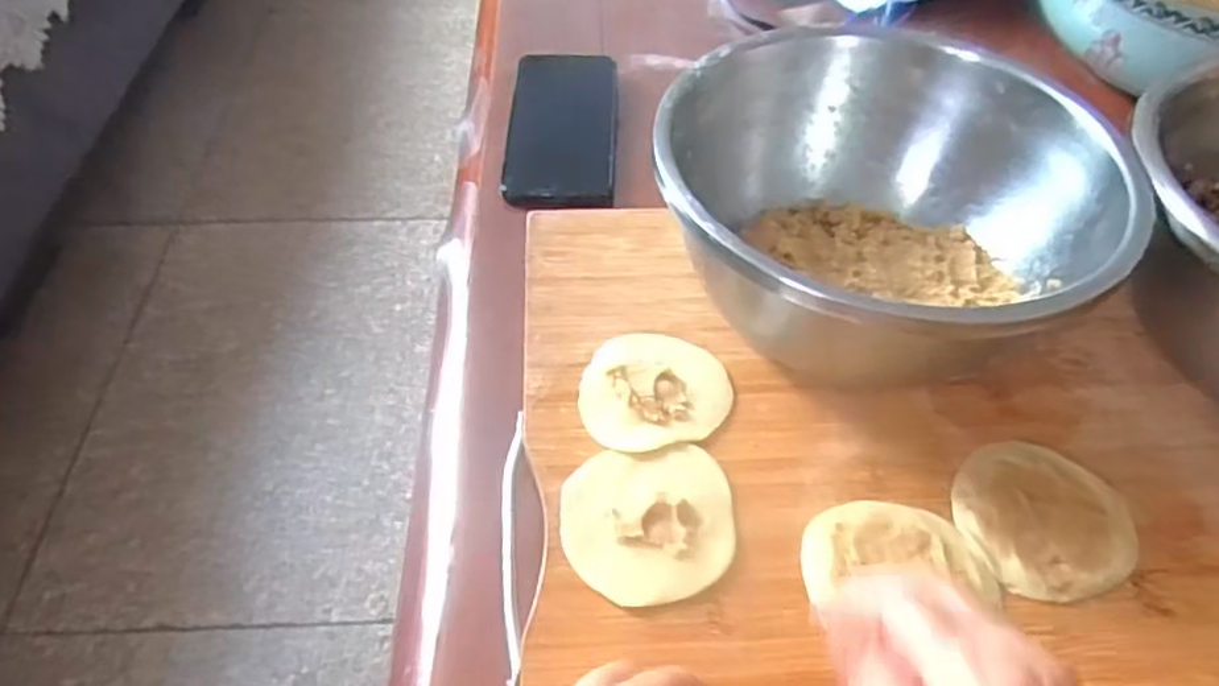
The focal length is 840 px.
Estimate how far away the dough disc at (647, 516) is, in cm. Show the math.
Edge pixels: (558, 529), (736, 529)
True span across the line of sight ≈ 8.1 cm
Span in the image = 736 − 558 = 178 px
Distance from the camera = focal length × true span ÷ span in the image = 840 × 8.1 ÷ 178 = 38.2 cm
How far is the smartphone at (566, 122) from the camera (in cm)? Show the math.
Edge pixels: (559, 54), (559, 208)
True span across the line of sight ≈ 11.0 cm
Span in the image = 208 − 54 = 154 px
Distance from the camera = focal length × true span ÷ span in the image = 840 × 11.0 ÷ 154 = 60.0 cm
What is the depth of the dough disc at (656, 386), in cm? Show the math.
Edge pixels: (577, 394), (734, 394)
True span across the line of sight ≈ 8.1 cm
Span in the image = 734 − 577 = 157 px
Distance from the camera = focal length × true span ÷ span in the image = 840 × 8.1 ÷ 157 = 43.3 cm
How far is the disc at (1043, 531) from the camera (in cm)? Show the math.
Edge pixels: (953, 522), (1134, 522)
True span across the line of sight ≈ 8.5 cm
Span in the image = 1134 − 953 = 181 px
Distance from the camera = focal length × true span ÷ span in the image = 840 × 8.5 ÷ 181 = 39.4 cm
